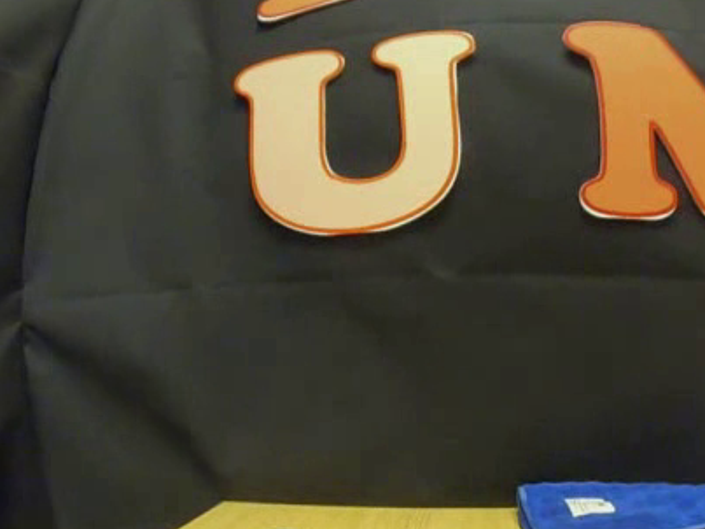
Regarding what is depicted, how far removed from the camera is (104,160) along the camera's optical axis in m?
0.749

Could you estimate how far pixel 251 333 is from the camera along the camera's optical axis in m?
0.712

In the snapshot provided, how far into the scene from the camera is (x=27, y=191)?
726 millimetres

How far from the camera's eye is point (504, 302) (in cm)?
66.9

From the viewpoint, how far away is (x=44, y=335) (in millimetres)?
703

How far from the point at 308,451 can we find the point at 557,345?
13.95 inches

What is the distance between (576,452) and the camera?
624 millimetres

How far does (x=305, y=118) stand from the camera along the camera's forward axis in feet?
2.436

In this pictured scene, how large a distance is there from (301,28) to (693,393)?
772mm

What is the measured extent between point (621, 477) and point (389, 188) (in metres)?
0.513

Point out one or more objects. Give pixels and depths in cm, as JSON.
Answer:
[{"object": "blue cloth", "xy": [670, 514], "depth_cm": 49.9}]

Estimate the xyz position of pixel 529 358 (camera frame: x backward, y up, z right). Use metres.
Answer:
(-0.654, -0.124, 0.217)

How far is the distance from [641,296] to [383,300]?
32.1cm

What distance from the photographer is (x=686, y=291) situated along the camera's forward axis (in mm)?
610

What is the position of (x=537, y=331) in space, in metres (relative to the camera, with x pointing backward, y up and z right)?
(-0.655, -0.086, 0.226)
